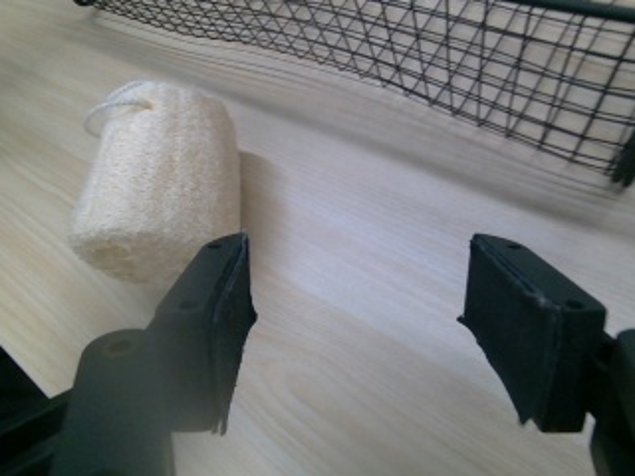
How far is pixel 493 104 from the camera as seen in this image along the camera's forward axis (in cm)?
19.1

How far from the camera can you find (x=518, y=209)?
0.17 m

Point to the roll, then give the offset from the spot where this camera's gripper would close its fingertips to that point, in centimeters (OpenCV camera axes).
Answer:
(161, 187), offset (-6.7, -2.5, 4.8)

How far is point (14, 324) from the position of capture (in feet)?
0.77

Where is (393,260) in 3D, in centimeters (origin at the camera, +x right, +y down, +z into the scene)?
(3.2, 1.0, 18.0)

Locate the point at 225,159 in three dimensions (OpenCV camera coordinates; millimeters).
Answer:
(-39, -33, 184)

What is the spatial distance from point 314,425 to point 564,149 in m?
0.15

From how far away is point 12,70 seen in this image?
1.090 feet

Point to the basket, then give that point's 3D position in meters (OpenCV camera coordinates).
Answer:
(455,68), at (0.066, -0.081, 0.204)

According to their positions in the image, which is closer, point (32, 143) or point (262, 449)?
point (262, 449)

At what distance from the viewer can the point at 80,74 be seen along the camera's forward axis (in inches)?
11.85

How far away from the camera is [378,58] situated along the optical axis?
218 millimetres

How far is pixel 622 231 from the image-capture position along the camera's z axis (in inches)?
6.17

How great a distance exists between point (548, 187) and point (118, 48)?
0.29 metres

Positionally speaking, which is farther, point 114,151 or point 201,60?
point 201,60

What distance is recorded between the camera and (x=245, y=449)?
170 mm

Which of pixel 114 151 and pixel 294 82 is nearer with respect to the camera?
pixel 114 151

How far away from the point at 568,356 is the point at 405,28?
0.20 meters
